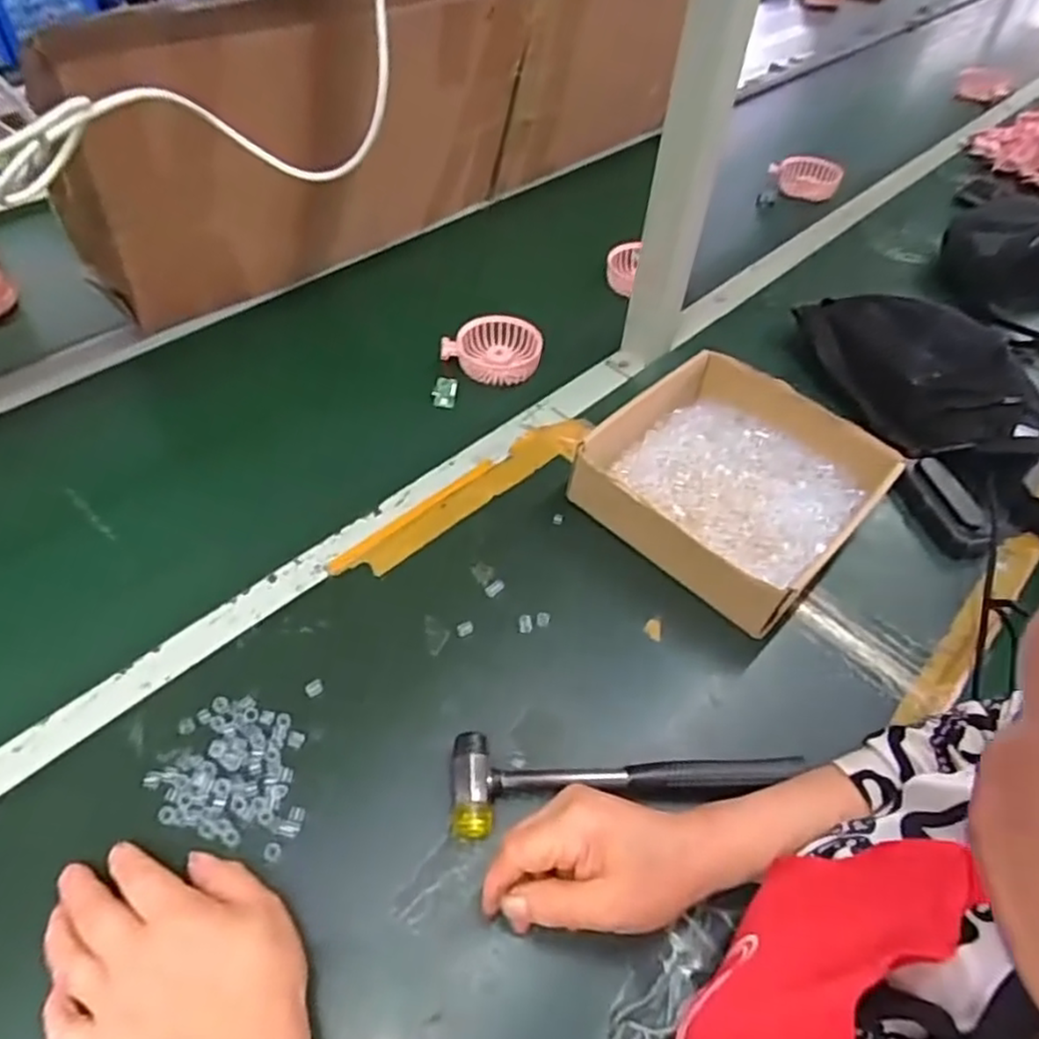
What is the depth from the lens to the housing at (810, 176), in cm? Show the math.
Edge pixels: (768, 169), (840, 184)
Actual size across the line of sight ≈ 11.4 cm
Apparent size = √((840 - 768)² + (184 - 169)²) = 74 px
Focal length ≈ 700 px
Depth = focal length × actual size / apparent size = 700 × 11.4 / 74 = 107.8 cm
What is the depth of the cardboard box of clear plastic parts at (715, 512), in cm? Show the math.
Edge pixels: (621, 406), (829, 562)
Actual size across the line of sight ≈ 22.7 cm
Apparent size = √((829 - 621)² + (562 - 406)²) = 260 px
Depth = focal length × actual size / apparent size = 700 × 22.7 / 260 = 61.1 cm
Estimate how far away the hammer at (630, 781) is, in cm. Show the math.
Edge pixels: (450, 767), (807, 767)
Actual size across the line of sight ≈ 23.8 cm
Apparent size = 807 - 450 = 357 px
Depth = focal length × actual size / apparent size = 700 × 23.8 / 357 = 46.7 cm
